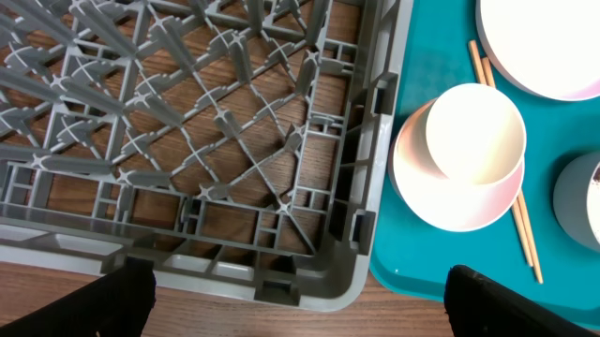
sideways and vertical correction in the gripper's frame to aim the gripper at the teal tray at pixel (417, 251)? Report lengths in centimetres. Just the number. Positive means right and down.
11.8, 13.7
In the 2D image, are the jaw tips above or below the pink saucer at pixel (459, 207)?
below
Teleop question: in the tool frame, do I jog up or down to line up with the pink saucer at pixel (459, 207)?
down
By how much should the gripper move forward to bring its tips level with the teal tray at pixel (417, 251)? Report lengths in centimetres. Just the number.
16.8
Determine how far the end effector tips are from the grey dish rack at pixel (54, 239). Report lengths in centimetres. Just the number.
21.0
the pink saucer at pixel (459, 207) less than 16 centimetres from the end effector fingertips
no
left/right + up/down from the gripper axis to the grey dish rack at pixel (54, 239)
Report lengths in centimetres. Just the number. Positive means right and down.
-17.3, 6.6
